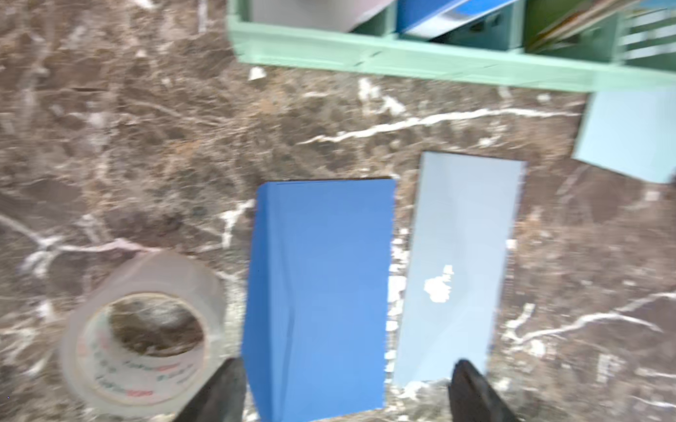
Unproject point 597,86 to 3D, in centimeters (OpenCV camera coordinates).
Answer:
(23.0, -10.3, 27.7)

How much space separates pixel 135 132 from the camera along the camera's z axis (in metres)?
0.235

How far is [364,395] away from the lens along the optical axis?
1.092 ft

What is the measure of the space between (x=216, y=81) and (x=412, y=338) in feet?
0.916

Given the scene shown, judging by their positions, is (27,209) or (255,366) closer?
(27,209)

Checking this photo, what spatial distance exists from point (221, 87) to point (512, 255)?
1.018 feet

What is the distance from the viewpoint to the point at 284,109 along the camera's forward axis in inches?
9.92

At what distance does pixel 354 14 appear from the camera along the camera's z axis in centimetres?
16.6

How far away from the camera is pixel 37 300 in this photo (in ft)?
0.816

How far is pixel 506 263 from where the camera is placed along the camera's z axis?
1.103 ft

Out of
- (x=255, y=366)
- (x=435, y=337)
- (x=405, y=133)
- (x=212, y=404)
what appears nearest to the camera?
(x=212, y=404)

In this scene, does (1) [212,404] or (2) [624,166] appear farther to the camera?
(2) [624,166]

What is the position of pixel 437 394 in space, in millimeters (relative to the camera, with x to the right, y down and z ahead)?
(107, 183, 357)

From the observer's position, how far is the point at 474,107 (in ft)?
0.941

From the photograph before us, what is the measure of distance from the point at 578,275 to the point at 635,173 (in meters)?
0.120

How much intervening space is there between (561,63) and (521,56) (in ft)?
0.101

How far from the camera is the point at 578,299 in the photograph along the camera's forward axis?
37.3 cm

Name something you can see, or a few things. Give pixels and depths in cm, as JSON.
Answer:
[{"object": "tape roll", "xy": [143, 336], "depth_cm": 27.2}, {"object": "grey envelope", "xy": [458, 264], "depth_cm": 32.1}, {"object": "dark blue envelope", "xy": [321, 295], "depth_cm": 29.6}]
